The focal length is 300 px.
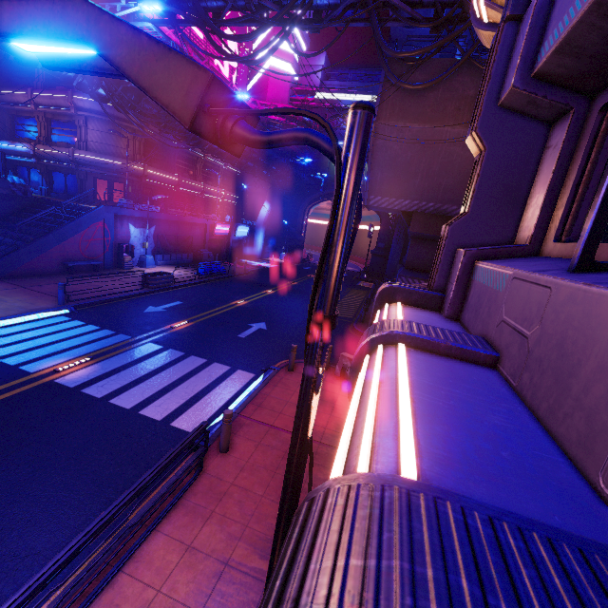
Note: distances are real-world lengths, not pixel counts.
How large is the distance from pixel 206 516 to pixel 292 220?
4712cm

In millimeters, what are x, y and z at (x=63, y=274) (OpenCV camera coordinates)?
(-15757, -1958, 19891)

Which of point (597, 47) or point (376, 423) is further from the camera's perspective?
point (597, 47)

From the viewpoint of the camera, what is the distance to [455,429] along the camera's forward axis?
125 cm

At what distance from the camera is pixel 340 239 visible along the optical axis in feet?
3.72

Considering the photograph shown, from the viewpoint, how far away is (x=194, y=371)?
432 inches

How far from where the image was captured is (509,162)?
128 inches

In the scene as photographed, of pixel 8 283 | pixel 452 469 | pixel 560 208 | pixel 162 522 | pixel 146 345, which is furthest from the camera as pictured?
pixel 8 283

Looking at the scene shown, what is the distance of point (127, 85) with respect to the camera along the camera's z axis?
1593 cm

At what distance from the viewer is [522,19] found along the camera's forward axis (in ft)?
9.75

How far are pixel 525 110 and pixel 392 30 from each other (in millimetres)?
60381

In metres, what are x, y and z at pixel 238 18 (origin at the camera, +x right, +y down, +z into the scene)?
(-2.80, -12.27, 13.06)

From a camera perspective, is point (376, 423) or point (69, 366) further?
point (69, 366)

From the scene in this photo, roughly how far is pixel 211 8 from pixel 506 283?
18170 millimetres

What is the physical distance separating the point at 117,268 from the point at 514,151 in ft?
88.3

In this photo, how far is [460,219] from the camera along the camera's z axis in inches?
137

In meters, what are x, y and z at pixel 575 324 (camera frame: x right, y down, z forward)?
(1.19, 0.09, 1.33)

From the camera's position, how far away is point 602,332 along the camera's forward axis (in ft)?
3.81

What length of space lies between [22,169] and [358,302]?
3711cm

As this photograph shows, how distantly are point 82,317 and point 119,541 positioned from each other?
39.4 ft

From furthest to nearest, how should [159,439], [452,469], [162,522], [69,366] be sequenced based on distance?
[69,366]
[159,439]
[162,522]
[452,469]

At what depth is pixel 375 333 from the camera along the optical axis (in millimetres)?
2252

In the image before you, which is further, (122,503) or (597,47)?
(122,503)
